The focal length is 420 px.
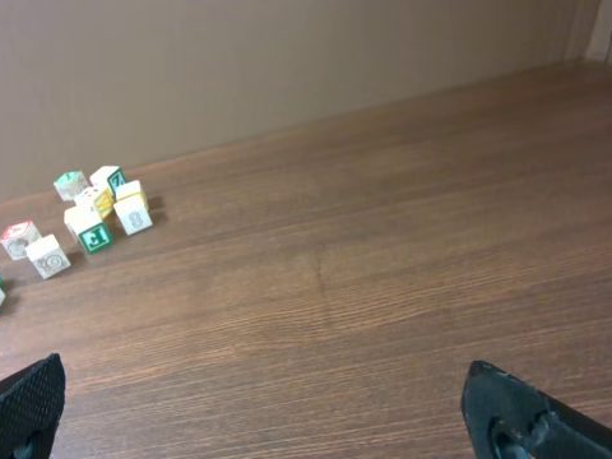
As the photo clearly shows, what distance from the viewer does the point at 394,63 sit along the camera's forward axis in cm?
59.9

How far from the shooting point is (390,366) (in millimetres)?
277

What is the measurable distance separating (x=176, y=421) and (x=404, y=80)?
54.3 cm

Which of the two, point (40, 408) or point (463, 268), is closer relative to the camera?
point (40, 408)

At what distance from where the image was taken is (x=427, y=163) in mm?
470

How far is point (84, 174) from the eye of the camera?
23.04 inches

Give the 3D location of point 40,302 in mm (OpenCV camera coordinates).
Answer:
(-259, 72, 377)

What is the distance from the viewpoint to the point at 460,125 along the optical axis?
1.753 ft

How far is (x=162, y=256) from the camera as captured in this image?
406 mm

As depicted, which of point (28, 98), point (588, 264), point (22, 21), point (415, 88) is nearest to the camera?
point (588, 264)

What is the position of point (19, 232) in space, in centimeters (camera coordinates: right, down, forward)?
(-32.1, 0.4, 43.2)

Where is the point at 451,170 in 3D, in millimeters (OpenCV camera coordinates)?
(153, -63, 454)

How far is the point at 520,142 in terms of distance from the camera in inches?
18.79

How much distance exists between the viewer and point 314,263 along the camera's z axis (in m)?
0.366

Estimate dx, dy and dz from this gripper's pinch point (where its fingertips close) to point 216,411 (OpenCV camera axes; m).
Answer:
(-0.049, 0.084, 0.172)

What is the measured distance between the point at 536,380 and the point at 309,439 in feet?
0.455

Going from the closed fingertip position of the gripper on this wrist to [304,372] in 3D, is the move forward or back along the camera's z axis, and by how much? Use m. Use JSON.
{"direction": "forward", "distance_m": 0.186}

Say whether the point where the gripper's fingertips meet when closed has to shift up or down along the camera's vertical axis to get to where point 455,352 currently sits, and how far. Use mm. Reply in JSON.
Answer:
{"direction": "down", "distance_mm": 45}

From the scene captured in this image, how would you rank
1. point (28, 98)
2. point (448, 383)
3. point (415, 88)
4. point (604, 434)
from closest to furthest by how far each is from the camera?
point (604, 434) → point (448, 383) → point (28, 98) → point (415, 88)

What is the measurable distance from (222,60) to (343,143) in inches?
7.73

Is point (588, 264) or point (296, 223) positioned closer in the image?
point (588, 264)

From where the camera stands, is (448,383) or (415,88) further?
(415,88)

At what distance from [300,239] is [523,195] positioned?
209 mm

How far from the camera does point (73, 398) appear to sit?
286mm

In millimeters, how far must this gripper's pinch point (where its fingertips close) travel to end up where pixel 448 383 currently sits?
203

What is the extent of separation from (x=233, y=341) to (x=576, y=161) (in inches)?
14.80

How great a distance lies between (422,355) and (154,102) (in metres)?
0.471
